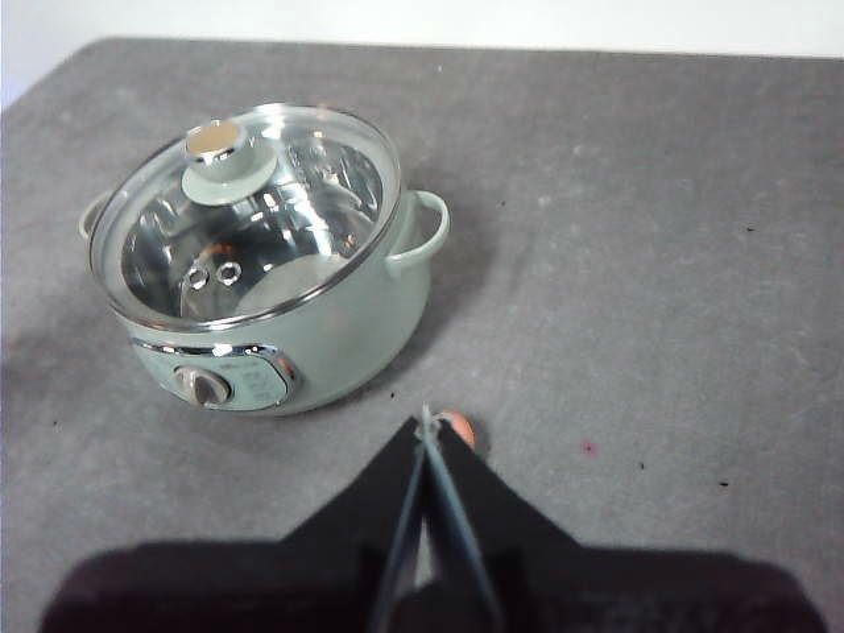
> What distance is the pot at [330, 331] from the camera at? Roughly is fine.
16 in
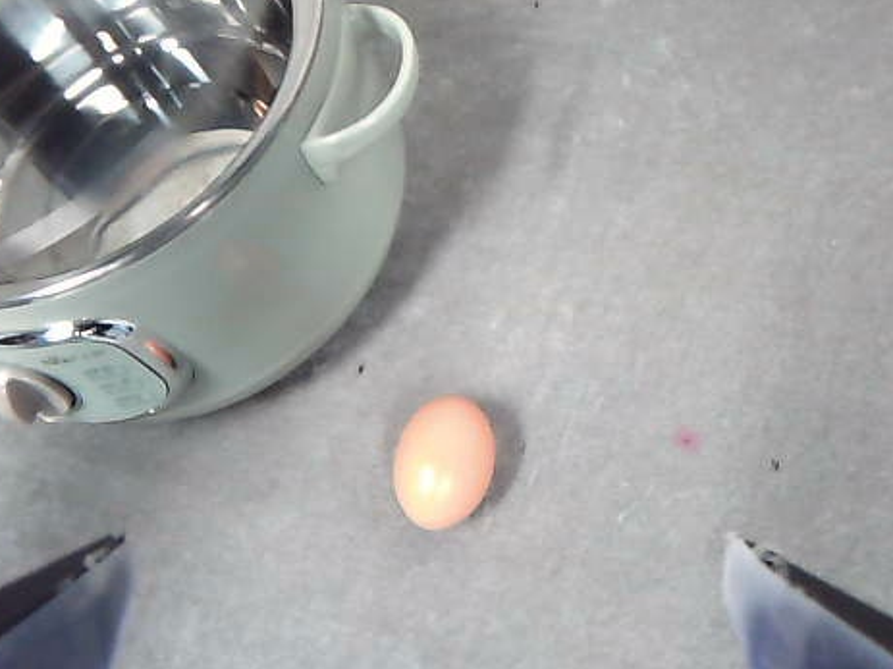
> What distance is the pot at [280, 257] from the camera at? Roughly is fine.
14 in
